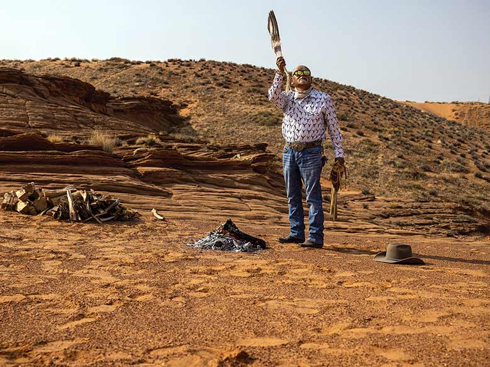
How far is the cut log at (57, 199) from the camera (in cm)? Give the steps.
Edge pixels: (50, 201), (66, 197)
Actual span ≈ 28.7 cm
Span in pixels = √((66 - 50)² + (201 - 197)²) = 16 px
Focal length ≈ 490 px
Depth = focal length × actual span / span in pixels = 490 × 28.7 / 16 = 878.9 cm
